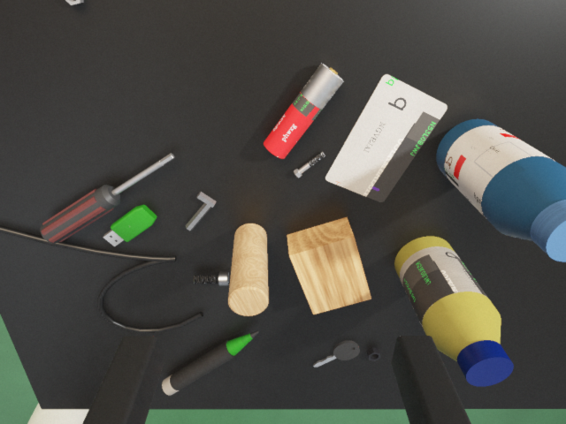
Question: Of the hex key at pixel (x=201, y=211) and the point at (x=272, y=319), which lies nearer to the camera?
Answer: hex key at pixel (x=201, y=211)

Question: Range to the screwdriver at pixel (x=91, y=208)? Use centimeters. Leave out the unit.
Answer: 27.0

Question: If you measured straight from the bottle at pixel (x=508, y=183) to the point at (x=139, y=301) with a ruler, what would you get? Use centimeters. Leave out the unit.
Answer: 30.8

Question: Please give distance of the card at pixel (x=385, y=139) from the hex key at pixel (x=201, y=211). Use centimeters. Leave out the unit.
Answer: 14.9

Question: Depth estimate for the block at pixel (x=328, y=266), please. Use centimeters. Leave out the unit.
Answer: 29.7

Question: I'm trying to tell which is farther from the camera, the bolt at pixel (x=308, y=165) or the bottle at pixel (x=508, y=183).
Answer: bolt

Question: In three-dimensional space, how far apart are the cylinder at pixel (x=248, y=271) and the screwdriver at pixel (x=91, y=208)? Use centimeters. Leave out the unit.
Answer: 12.4

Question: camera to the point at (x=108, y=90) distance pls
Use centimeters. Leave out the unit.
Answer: 24.5

